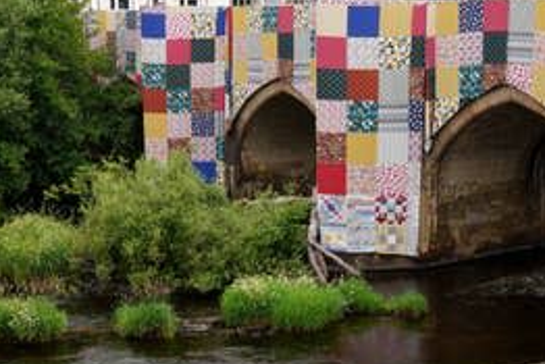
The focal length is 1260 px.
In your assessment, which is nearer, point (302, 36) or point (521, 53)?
point (521, 53)

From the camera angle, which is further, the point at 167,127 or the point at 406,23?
the point at 167,127

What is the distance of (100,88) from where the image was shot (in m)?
34.9

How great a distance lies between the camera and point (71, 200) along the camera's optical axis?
32691mm

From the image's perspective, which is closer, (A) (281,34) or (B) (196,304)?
(B) (196,304)

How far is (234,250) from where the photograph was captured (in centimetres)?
2397

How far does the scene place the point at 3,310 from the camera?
67.9 ft

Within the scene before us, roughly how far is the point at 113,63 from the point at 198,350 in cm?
1701

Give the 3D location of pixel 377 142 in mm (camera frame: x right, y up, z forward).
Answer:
(2149, 806, 25667)

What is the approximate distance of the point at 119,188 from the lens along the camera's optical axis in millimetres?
24019

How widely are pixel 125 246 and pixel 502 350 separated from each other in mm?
7405

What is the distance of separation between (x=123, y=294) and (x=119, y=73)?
13396 millimetres

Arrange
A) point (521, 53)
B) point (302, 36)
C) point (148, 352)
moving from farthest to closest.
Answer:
point (302, 36)
point (521, 53)
point (148, 352)

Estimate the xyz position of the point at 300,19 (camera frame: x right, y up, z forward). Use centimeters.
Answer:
(64, 365, 2852)

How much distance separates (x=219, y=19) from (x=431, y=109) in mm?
7696

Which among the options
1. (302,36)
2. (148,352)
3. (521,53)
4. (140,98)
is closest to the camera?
(148,352)

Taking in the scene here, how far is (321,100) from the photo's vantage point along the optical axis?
25862 mm

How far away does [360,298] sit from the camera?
22.5 meters

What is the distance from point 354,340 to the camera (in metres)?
20.7

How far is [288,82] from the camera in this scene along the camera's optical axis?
2927 cm

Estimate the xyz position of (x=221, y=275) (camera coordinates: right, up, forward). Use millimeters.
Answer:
(-961, -1770, 23739)

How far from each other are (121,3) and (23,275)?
37.3m

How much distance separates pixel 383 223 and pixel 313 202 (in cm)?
188
